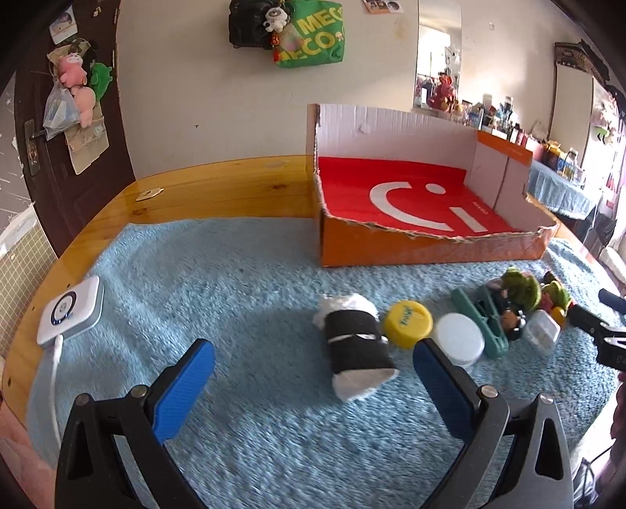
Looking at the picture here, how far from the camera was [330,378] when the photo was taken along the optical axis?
12.5 centimetres

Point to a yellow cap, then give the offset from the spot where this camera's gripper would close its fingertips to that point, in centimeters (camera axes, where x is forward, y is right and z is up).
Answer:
(407,322), offset (0.7, 5.7, 0.4)

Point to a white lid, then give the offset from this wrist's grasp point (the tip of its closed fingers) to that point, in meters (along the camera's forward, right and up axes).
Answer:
(459, 340), offset (-0.004, 0.092, -0.008)

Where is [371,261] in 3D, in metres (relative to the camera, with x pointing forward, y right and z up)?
(0.181, 0.044, 0.008)

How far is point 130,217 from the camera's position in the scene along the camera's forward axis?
283 millimetres

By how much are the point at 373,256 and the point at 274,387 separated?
0.114 metres

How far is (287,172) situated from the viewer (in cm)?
36.5

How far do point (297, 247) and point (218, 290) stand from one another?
0.078 m

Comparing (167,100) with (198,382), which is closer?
(198,382)

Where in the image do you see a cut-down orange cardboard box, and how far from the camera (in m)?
(422, 244), 0.156 m

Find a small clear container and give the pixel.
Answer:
(541, 333)

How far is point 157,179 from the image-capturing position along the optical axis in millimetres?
399

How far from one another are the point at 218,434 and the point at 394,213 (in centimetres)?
25.5

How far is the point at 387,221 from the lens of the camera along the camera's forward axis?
23.7 cm

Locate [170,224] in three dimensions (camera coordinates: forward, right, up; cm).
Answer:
(24.1, -16.8, 5.5)

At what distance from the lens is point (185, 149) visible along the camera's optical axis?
1143 millimetres

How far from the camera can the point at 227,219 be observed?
247 mm

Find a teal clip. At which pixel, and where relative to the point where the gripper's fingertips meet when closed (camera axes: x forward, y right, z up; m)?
(481,321), offset (0.004, 0.116, 0.001)

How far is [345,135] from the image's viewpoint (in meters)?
0.296

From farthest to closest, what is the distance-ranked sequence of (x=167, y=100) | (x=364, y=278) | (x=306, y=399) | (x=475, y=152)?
(x=167, y=100)
(x=475, y=152)
(x=364, y=278)
(x=306, y=399)

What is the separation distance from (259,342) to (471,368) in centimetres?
13.8

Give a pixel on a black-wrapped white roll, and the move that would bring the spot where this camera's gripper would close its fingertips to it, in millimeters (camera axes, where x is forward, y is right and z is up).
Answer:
(358, 349), offset (-15, 23, -4)

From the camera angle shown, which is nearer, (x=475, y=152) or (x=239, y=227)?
(x=239, y=227)
